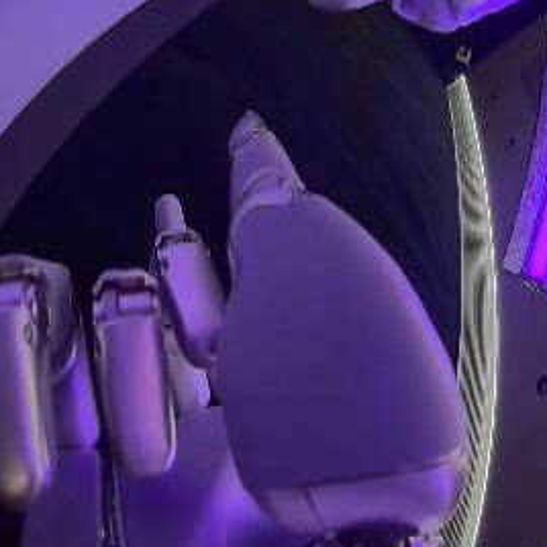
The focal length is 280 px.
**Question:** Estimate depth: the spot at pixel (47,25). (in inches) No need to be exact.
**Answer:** The camera is 4 inches from the spot at pixel (47,25).

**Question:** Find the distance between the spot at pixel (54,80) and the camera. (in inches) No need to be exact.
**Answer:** Close to 6 inches.

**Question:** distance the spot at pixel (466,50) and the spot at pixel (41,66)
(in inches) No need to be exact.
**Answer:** roughly 132 inches

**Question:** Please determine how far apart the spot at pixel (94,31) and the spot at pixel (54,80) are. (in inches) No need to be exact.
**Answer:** My estimate is 2 inches.

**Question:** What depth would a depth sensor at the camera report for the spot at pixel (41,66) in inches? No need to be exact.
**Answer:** 5 inches or so.

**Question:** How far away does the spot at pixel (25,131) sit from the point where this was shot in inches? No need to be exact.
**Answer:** It's 6 inches away.

